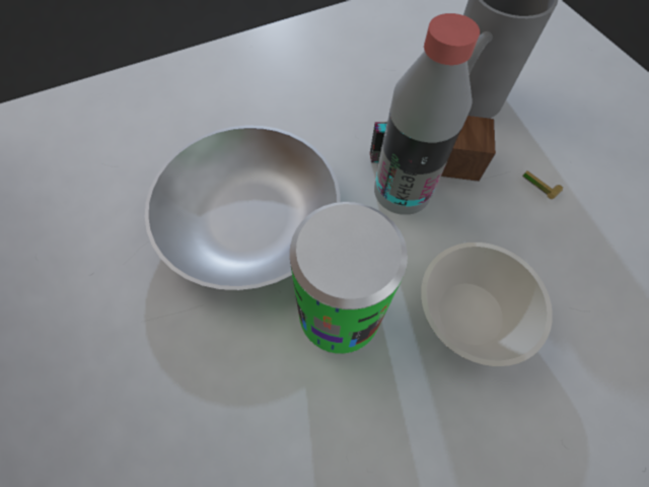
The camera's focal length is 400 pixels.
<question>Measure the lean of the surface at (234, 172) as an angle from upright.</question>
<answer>Around 65°</answer>
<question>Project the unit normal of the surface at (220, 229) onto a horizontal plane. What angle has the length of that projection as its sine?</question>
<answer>Around 0°</answer>
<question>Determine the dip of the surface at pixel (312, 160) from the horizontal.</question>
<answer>Around 53°</answer>
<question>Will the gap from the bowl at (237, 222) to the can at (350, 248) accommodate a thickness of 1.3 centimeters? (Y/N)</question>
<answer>N</answer>
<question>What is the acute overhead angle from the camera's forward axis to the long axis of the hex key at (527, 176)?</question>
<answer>Around 42°</answer>
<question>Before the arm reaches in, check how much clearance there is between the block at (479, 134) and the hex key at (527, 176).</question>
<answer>Around 4.1 centimeters</answer>
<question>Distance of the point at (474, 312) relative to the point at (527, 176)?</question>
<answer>Around 15.5 centimeters</answer>
